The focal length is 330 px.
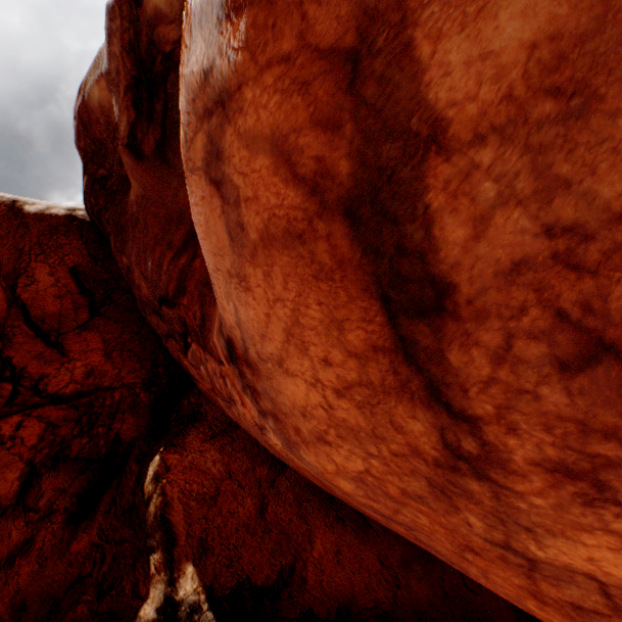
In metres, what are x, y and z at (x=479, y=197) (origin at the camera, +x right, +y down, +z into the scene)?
(1.11, -0.74, 2.12)

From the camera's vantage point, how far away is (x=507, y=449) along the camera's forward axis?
7.38 feet

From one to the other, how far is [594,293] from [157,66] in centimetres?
754

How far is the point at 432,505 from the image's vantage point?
329cm

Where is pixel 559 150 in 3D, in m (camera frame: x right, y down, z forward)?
(1.57, -1.01, 2.04)

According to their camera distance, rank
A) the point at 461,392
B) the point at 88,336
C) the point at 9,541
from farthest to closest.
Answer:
the point at 88,336
the point at 9,541
the point at 461,392

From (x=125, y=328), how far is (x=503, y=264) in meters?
13.7

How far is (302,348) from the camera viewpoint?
3.22 metres

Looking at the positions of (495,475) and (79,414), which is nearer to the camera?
(495,475)

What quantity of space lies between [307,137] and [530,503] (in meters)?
3.17

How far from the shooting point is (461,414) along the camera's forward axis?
234 centimetres

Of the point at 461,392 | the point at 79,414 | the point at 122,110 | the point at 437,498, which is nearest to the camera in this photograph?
the point at 461,392

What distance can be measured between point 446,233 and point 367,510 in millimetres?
4280

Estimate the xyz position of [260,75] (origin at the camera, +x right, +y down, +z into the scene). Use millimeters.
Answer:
(-398, -1888, 2618)

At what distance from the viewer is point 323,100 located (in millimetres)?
2371

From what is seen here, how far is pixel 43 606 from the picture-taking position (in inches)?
309

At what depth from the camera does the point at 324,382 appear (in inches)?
127

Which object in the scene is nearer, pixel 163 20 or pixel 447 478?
pixel 447 478

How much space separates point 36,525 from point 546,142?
42.7 feet

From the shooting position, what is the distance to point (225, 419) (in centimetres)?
978

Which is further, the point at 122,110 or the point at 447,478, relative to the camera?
the point at 122,110

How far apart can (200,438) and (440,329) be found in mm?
8651

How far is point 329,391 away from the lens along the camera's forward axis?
322 centimetres
